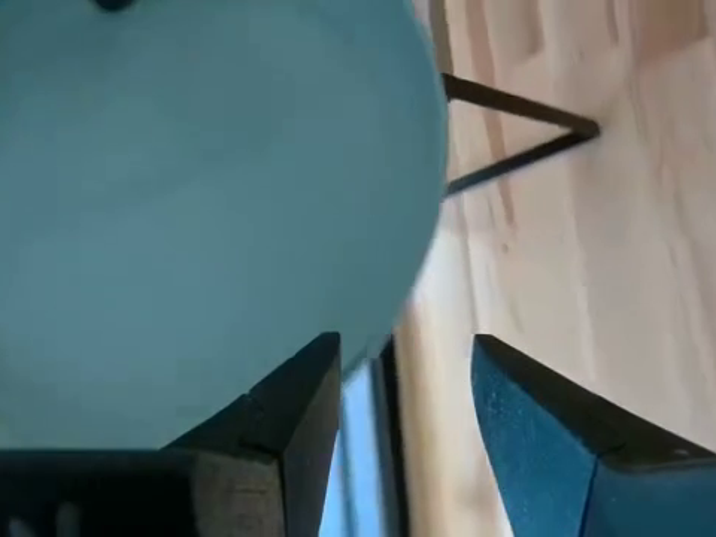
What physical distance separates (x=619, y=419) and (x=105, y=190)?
0.586ft

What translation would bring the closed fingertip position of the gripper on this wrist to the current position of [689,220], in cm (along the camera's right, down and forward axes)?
(16.9, -4.7, 14.8)

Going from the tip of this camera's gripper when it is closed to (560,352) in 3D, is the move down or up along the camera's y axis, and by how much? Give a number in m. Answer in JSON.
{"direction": "down", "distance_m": 0.036}

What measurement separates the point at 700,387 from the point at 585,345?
6.6cm

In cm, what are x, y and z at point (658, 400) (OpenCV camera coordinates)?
(17.1, 7.5, 26.8)

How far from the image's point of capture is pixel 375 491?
1.433 feet

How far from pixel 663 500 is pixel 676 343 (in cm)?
25.9

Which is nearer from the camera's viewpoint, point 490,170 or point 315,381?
point 315,381

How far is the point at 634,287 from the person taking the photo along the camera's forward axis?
0.28 m

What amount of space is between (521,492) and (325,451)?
34 millimetres

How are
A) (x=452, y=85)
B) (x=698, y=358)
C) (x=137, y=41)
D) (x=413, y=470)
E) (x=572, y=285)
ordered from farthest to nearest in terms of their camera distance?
(x=413, y=470), (x=572, y=285), (x=698, y=358), (x=452, y=85), (x=137, y=41)

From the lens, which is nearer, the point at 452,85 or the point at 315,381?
the point at 315,381

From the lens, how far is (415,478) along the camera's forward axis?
0.42 metres

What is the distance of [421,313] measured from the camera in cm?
41.8

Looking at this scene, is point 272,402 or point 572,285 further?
point 572,285

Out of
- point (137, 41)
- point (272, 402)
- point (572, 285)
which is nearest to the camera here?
point (272, 402)

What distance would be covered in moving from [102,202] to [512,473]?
6.52 inches

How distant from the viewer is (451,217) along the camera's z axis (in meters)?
0.40

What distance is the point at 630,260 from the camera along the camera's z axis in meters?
0.28

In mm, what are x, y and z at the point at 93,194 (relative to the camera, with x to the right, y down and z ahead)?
(-97, -27, 179)

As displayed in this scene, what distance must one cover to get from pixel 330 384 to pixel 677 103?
0.28 meters

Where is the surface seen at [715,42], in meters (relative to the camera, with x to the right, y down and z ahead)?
(0.190, -0.120, 0.250)

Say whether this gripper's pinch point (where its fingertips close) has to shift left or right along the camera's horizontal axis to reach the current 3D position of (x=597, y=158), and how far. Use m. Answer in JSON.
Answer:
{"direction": "right", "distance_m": 0.138}

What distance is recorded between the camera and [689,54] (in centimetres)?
26.0

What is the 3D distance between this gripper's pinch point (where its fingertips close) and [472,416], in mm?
291

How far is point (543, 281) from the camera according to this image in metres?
0.33

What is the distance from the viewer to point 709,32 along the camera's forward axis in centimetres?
25.3
